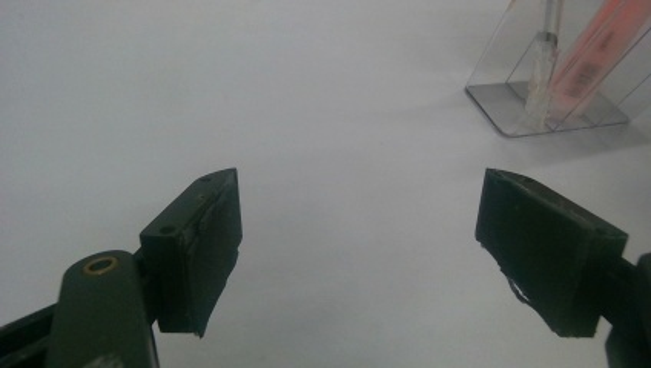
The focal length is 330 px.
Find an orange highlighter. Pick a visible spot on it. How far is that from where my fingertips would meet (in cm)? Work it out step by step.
Where the fingertips would meet: at (355, 190), depth ≈ 11.2 cm
Orange highlighter: at (599, 48), depth ≈ 19.4 cm
Ahead = object depth - fingertip depth = 19.4 - 11.2 = 8.2 cm
Right of the fingertips ≈ 15.1 cm
Down from the fingertips ≈ -8.2 cm
Distance = √(ahead² + right² + down²) = √(8.2² + 15.1² + (-8.2)²) = 19.0 cm
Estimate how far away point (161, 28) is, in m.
0.259
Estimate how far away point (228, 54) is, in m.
0.250
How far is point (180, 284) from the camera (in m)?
0.067
